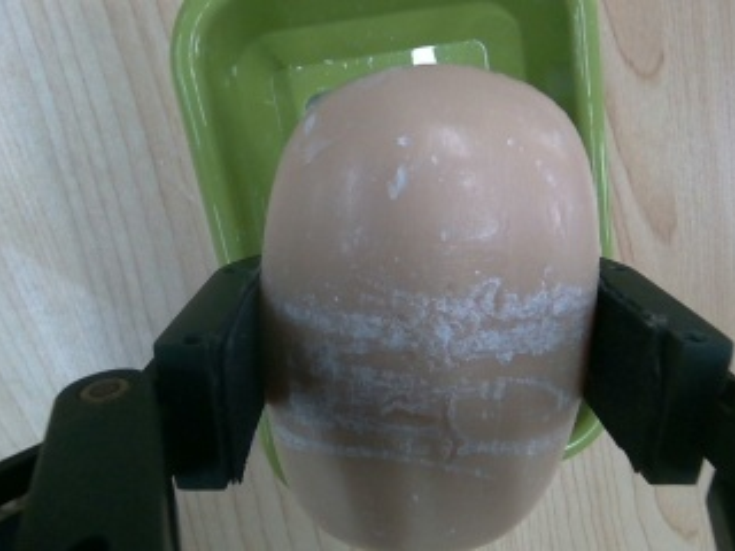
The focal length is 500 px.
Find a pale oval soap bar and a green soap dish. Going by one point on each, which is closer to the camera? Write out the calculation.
Pale oval soap bar: pixel (430, 260), depth ≈ 6.5 cm
Green soap dish: pixel (265, 51), depth ≈ 11.9 cm
Compare the depths: 6.5 < 11.9
Closer: pale oval soap bar
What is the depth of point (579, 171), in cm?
7.2
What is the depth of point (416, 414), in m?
0.071
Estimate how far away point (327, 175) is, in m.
0.068
